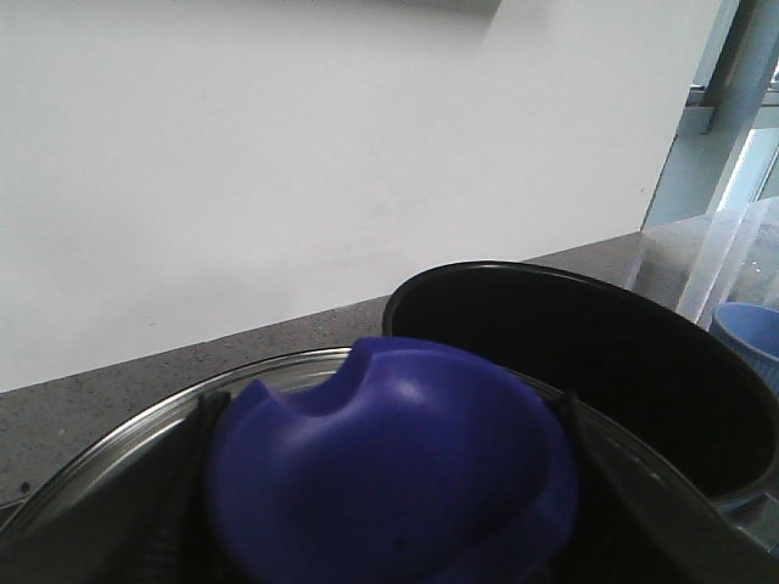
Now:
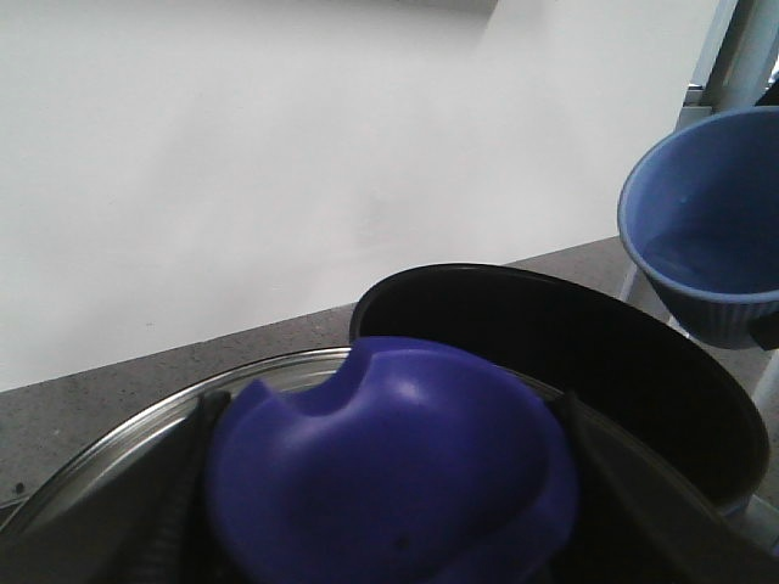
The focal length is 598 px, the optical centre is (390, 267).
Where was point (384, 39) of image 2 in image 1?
[387, 40]
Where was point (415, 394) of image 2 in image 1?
moved
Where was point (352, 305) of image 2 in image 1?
[356, 305]
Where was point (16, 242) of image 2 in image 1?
[21, 242]
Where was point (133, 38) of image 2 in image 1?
[138, 38]
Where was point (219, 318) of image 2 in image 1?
[223, 318]
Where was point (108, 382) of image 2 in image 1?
[112, 382]
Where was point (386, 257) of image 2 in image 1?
[389, 257]
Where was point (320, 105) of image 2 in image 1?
[324, 105]
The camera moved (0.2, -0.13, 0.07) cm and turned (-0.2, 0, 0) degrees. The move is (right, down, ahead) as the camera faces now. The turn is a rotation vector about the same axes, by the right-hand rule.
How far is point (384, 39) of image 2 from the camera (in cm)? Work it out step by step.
Same point in image 1: (387, 40)
Lens distortion: small
With the camera's turn undone = (387, 40) rotated by (0.2, 0, 0) degrees = (387, 38)
Shift in x = 387 - 384 = 3 px, too small to triangulate
Depth by eye ≈ 43.5 cm
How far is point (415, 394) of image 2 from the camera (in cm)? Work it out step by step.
Same point in image 1: it moved, so can't triangulate
Depth by eye ≈ 9.3 cm
